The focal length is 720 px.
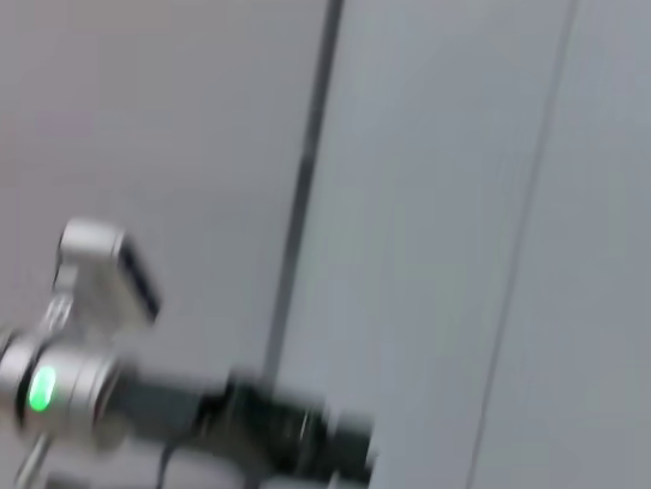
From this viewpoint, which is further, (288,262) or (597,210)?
(288,262)

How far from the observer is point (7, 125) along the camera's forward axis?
2.138ft

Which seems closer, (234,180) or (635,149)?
(635,149)

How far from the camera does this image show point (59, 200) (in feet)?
2.240

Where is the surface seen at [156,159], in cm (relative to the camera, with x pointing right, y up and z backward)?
(-16.7, 8.5, -72.7)

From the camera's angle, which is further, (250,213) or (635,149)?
(250,213)

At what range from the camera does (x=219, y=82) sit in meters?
0.752

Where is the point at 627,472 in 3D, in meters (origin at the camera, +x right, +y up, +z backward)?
(0.186, -0.140, -0.448)

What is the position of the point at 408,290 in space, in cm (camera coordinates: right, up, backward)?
(7.5, -4.1, -65.1)

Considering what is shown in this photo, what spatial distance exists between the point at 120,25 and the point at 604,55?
43.4cm

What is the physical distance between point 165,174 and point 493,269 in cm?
34.8

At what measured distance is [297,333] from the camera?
80.0 centimetres

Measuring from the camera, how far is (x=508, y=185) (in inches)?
22.29

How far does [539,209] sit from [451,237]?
0.094m

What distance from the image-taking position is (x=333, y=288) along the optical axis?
75.3cm

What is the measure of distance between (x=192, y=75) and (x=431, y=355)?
0.366 meters

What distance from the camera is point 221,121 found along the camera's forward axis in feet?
2.490

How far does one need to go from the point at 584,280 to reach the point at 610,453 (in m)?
0.113

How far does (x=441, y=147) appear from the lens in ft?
2.095

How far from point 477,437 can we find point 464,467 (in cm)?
2.8

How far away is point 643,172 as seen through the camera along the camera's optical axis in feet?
1.538
